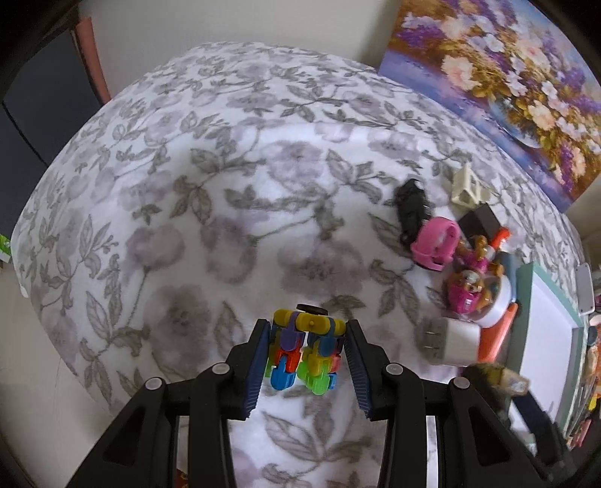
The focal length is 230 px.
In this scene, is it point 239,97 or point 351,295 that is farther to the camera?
point 239,97

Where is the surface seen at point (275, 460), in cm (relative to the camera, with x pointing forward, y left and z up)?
(13.3, 2.3, -15.5)

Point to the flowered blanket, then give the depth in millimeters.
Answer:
(195,210), 193 millimeters

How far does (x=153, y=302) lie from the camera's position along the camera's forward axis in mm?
163

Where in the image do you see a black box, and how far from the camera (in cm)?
(483, 222), 19.3 cm

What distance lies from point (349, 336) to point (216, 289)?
0.12m

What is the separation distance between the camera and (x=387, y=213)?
8.40 inches

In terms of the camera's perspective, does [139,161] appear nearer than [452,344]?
No

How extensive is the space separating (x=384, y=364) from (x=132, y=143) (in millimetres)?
365

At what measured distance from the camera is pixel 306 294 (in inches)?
7.08

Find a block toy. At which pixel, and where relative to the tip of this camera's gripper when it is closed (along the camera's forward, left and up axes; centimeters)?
[304, 353], offset (-2.6, 0.0, -0.8)

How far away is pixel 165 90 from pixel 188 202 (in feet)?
0.97

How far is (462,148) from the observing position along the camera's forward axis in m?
0.27

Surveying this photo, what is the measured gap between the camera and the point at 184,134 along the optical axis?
0.23 m

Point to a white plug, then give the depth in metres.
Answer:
(451, 345), 0.151 metres

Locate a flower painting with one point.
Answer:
[507,86]

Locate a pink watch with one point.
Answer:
(436, 244)

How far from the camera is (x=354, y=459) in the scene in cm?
13.7

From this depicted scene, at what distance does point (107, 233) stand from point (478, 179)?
0.49 meters

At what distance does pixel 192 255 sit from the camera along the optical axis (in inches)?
7.08

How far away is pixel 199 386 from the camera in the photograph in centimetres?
6.2

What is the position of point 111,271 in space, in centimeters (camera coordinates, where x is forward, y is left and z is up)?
(16.5, 18.6, -0.7)

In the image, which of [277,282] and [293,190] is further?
[293,190]
